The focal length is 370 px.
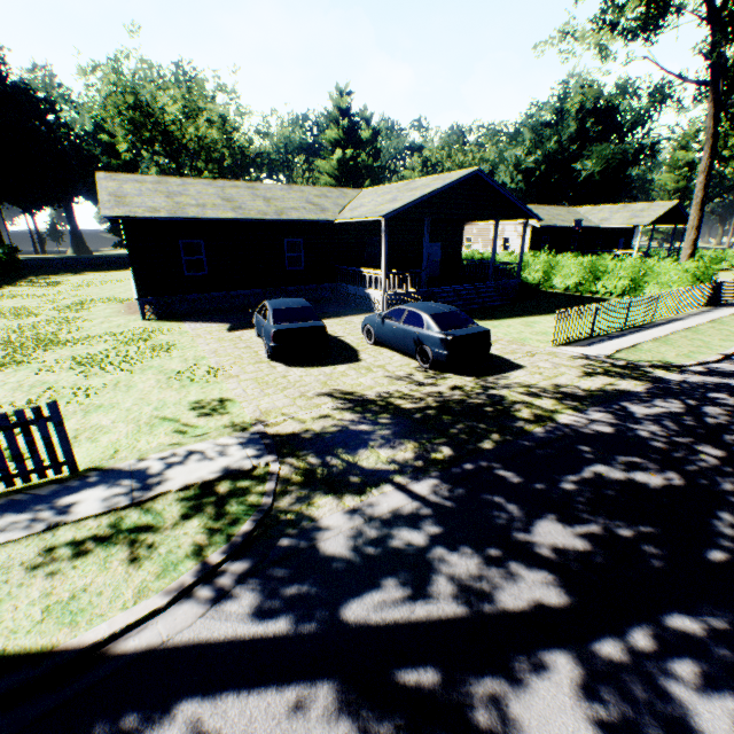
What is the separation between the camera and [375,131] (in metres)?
63.8

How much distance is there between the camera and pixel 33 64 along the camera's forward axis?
66188 mm

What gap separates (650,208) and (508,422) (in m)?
43.3

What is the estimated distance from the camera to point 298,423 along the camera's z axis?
301 inches

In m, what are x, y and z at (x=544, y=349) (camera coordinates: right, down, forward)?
(6.06, -0.61, 12.55)

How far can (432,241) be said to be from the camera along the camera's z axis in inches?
964

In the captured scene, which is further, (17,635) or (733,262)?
(733,262)

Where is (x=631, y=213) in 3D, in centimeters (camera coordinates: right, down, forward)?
(2728, -1580, 3788)

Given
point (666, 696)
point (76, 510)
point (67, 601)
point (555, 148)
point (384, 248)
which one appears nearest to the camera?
point (666, 696)

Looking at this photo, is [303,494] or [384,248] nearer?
[303,494]

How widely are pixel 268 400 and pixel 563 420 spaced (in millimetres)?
6549

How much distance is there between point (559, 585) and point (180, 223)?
18.7m

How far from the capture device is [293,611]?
12.5 ft

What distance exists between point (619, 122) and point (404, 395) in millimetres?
61434

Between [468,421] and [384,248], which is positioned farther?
[384,248]

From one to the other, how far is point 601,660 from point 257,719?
3071 millimetres

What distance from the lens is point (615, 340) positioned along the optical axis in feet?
43.4

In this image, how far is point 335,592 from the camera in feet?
13.2

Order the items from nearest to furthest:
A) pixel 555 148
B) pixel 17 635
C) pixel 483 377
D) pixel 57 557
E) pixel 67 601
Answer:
pixel 17 635 → pixel 67 601 → pixel 57 557 → pixel 483 377 → pixel 555 148

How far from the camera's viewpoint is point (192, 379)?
9.95 m

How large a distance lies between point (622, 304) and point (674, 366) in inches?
182

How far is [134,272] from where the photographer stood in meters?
16.2

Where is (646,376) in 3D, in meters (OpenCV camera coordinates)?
(7.59, 0.27, 9.98)
